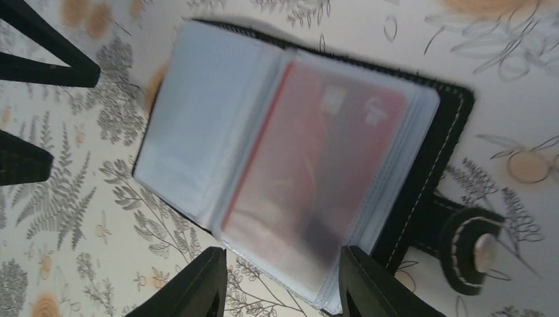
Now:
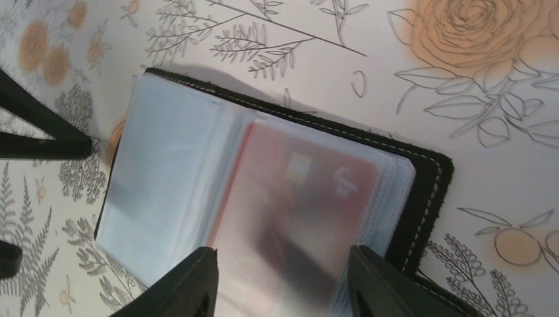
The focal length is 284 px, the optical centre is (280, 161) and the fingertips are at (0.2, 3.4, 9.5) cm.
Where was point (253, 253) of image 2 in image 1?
[286, 177]
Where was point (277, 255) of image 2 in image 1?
[309, 177]
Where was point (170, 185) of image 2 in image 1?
[209, 121]
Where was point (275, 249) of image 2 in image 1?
[306, 172]
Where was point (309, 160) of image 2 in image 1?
[343, 92]
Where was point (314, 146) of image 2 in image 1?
[349, 80]
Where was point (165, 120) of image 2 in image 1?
[207, 62]
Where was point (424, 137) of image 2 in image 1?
[448, 74]
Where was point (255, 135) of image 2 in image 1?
[294, 72]
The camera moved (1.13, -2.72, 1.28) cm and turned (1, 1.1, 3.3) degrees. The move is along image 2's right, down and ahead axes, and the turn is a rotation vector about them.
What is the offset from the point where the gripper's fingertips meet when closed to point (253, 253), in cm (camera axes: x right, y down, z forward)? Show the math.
Same point in image 1: (286, 177)
Lens distortion: small
With the camera's turn undone = (286, 177) rotated by (-1, -1.1, -3.3) degrees = (282, 182)
Parallax in y = 182 - 253 = -71 px
Pixels from centre = 182 - 161 = 21 px
Depth = (focal length × move down - pixels from centre × move ahead) / parallax = (284 × (-2.72) - 21 × 1.28) / (-71) = (-772.48 - 26.88) / (-71) = -799.36 / (-71) = 11.3 cm
Right of the camera = (x - centre x) × depth / focal length = (253 - 280) × 11.3 / 284 = -1.1 cm
Down from the camera = (y - centre y) × depth / focal length = (253 - 161) × 11.3 / 284 = 3.7 cm
From the fingertips = (right, down, depth) - fingertips = (-1.1, 3.7, 11.3) - (0.2, 3.4, 9.5) = (-1.3, 0.3, 1.8) cm
Between the fingers? maybe
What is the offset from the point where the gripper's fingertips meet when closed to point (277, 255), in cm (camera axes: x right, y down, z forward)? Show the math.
Same point in image 1: (309, 177)
Lens distortion: small
With the camera's turn undone = (309, 177) rotated by (-1, -1.1, -3.3) degrees = (305, 180)
Parallax in y = 180 - 255 = -75 px
Pixels from centre = 180 - 161 = 19 px
Depth = (focal length × move down - pixels from centre × move ahead) / parallax = (284 × (-2.72) - 19 × 1.28) / (-75) = (-772.48 - 24.32) / (-75) = -796.8 / (-75) = 10.6 cm
Right of the camera = (x - centre x) × depth / focal length = (277 - 280) × 10.6 / 284 = -0.1 cm
Down from the camera = (y - centre y) × depth / focal length = (255 - 161) × 10.6 / 284 = 3.5 cm
From the fingertips = (right, down, depth) - fingertips = (-0.1, 3.5, 10.6) - (0.2, 3.4, 9.5) = (-0.3, 0.1, 1.1) cm
Between the fingers? maybe
